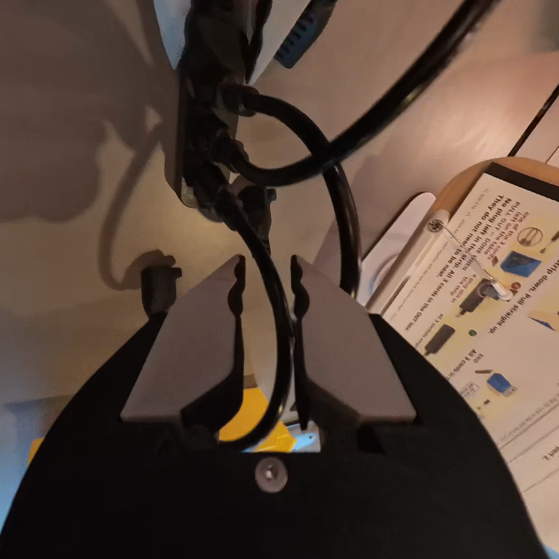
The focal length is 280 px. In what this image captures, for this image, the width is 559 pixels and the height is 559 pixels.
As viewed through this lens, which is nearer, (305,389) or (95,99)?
(305,389)

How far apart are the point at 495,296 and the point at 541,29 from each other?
0.978 ft

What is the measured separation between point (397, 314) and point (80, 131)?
323mm

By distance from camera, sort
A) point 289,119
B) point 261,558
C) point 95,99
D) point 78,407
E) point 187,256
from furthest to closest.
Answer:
1. point 187,256
2. point 95,99
3. point 289,119
4. point 78,407
5. point 261,558

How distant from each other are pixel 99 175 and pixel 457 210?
306 millimetres

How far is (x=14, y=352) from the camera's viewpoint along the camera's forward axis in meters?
0.242

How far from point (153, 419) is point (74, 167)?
8.24 inches

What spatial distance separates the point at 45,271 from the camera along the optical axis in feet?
0.719

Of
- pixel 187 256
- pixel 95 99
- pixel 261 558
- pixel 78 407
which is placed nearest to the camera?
pixel 261 558

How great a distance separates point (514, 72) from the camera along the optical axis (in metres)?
0.331

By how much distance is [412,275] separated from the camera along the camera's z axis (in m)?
0.292

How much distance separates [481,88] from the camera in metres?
0.322

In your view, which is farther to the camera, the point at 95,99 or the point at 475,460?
the point at 95,99

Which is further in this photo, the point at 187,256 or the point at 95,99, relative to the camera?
the point at 187,256

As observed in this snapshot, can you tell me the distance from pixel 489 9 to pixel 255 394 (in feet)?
1.464

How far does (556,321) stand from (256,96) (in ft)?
1.002

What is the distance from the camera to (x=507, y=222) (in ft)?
0.834

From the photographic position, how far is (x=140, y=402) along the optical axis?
64 millimetres

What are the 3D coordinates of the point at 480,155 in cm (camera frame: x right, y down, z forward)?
(26.5, -16.3, 38.3)

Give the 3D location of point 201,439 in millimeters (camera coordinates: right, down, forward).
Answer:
(-17, 34, 57)

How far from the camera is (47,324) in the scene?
0.242 metres

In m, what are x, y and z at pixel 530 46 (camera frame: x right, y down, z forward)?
(0.274, -0.255, 0.321)

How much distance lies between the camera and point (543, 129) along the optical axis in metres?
0.414
